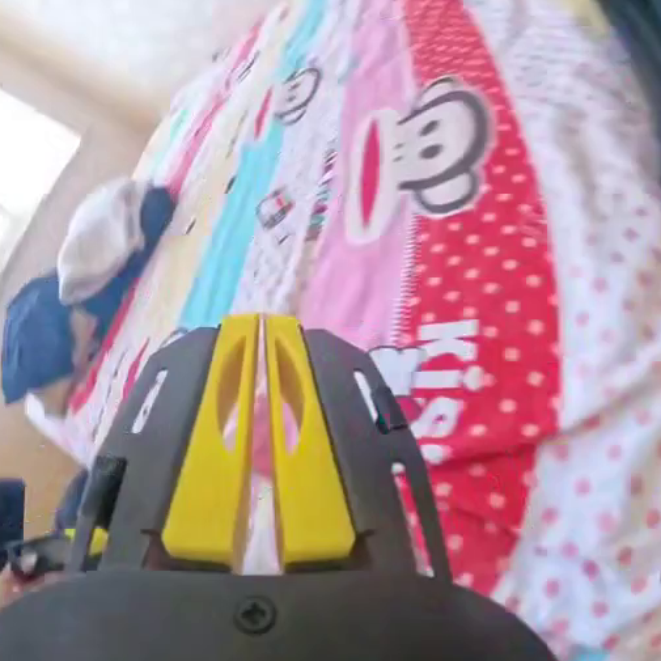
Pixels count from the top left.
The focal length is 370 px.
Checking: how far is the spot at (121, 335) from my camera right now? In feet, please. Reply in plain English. Its depth is about 2.4ft.
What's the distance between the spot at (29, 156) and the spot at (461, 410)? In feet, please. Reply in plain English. Close to 8.8ft.
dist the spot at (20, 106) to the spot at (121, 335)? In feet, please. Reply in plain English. Roughly 7.1ft.
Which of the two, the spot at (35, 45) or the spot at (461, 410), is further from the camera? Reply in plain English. Probably the spot at (35, 45).
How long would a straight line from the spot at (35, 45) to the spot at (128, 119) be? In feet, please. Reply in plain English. About 2.8ft apart.
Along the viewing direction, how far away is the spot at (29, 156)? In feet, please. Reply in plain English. 5.4ft from the camera.
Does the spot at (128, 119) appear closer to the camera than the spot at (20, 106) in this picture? no
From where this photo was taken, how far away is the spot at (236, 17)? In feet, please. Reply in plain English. It's roughly 4.7ft from the lens.
